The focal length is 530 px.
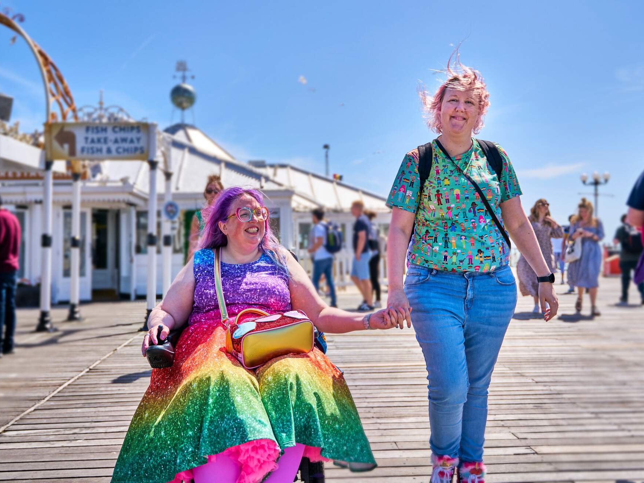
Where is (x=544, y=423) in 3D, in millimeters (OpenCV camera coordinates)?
(1302, 1066, 3126)

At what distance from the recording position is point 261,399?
2011 millimetres

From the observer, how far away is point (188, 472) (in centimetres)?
195

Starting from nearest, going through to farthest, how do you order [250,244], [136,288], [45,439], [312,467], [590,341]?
[312,467] < [250,244] < [45,439] < [590,341] < [136,288]

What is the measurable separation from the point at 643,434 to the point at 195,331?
2234 millimetres

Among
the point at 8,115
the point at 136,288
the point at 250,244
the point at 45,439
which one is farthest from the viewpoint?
the point at 136,288

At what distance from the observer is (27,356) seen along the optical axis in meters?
6.26

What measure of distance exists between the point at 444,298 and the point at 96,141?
7.57 metres

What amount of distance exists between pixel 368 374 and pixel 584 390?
1757 millimetres

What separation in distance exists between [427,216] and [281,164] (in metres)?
18.8

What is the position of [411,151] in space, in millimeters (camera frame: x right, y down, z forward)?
(386, -392, 2312)

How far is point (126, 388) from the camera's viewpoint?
4.34 meters

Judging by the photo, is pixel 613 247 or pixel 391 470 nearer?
pixel 391 470

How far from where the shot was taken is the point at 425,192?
7.41 feet

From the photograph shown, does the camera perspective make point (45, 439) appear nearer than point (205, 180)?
Yes

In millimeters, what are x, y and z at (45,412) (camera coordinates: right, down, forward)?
(-2000, 1238, 3844)

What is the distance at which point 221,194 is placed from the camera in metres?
2.72

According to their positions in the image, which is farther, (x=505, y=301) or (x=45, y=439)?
(x=45, y=439)

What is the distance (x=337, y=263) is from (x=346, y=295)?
2.54m

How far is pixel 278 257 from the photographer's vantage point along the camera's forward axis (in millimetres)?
2663

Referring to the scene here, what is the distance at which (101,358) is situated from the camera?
5480 millimetres

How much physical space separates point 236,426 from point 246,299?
734mm

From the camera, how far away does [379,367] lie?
469 centimetres
